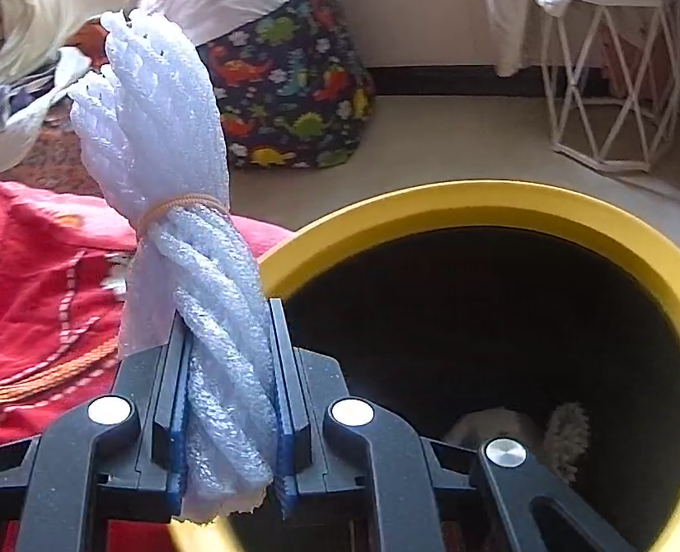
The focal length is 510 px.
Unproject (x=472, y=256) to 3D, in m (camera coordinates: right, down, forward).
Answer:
(0.082, -0.010, 0.305)

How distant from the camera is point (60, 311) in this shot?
1.010ft

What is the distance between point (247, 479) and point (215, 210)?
6.8 cm

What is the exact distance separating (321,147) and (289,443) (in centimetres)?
121.3

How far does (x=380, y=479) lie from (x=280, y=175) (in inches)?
50.58

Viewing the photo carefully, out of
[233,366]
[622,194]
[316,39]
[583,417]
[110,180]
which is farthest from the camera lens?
[316,39]

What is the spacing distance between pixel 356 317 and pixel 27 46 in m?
1.65

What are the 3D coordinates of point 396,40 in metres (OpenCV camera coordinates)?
(0.186, -0.659, 1.336)

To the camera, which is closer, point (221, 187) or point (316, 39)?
point (221, 187)

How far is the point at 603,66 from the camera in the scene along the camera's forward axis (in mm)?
1147

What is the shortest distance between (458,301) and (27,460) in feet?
0.93

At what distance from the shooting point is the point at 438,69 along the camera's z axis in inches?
53.46

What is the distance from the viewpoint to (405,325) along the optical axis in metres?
0.33

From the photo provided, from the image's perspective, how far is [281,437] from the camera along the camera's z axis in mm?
83

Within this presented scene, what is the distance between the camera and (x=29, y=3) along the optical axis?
4.246 feet

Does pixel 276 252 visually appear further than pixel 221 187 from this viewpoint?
Yes

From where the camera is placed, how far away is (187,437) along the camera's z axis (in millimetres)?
90

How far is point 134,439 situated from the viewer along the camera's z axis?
0.08m

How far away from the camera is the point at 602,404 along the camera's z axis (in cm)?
28.4

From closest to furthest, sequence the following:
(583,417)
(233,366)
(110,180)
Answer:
(233,366), (110,180), (583,417)

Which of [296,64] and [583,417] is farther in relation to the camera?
[296,64]

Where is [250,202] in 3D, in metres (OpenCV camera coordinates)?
(-0.227, -0.187, 1.258)

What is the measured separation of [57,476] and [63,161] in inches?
56.87
